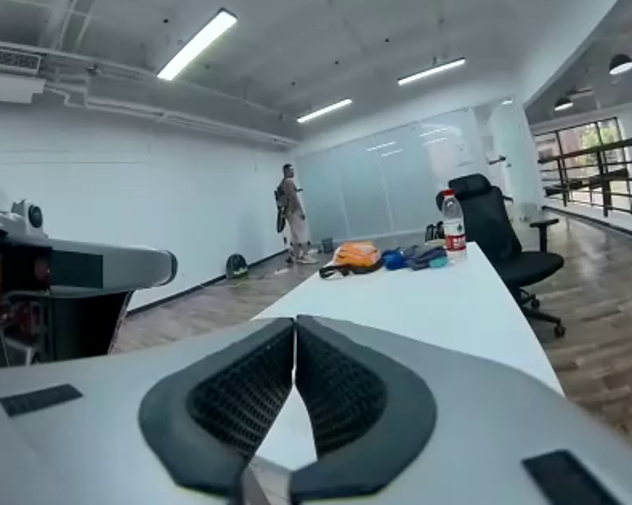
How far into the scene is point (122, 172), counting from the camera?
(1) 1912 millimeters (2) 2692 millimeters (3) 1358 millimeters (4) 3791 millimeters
(2)
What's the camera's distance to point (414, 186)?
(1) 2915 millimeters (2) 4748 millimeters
(2)
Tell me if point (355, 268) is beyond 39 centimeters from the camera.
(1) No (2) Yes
(2)
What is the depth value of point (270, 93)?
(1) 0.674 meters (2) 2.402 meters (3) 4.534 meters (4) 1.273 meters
(3)
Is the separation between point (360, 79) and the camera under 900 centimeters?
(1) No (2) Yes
(2)
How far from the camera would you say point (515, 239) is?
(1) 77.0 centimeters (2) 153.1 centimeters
(2)
